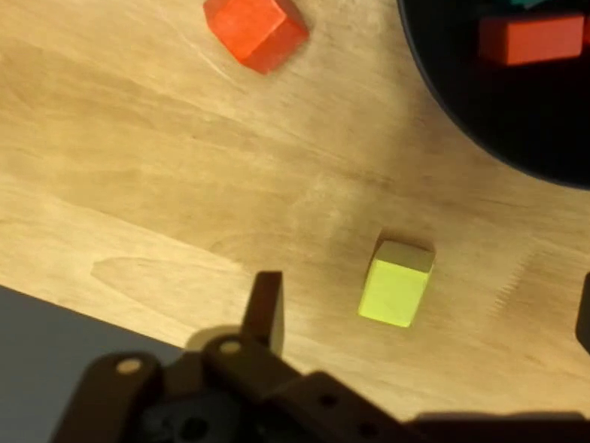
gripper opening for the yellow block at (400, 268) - 1.1 in
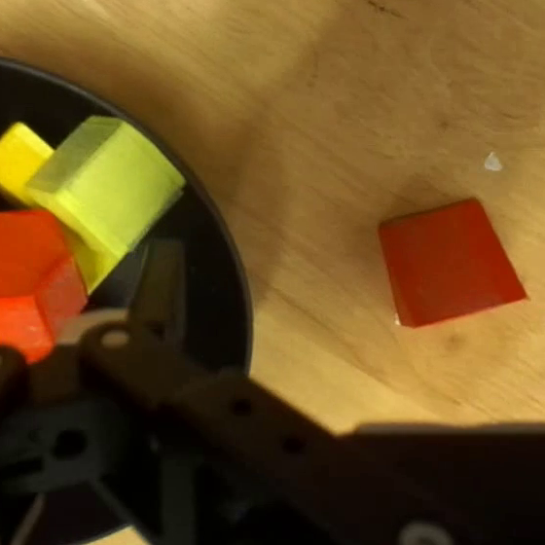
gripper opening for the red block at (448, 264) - 1.6 in
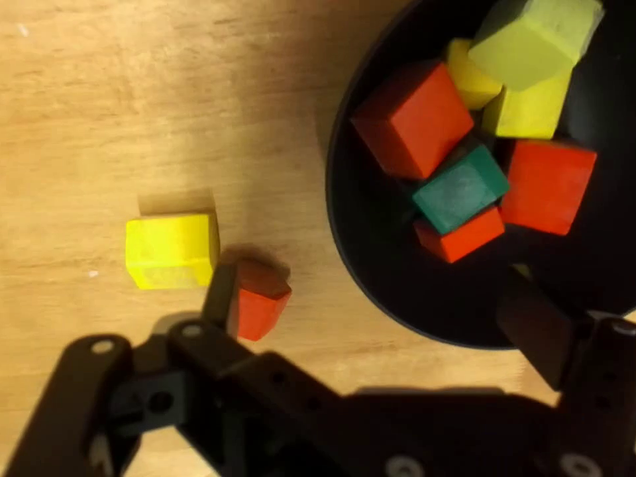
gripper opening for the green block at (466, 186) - 1.4 in
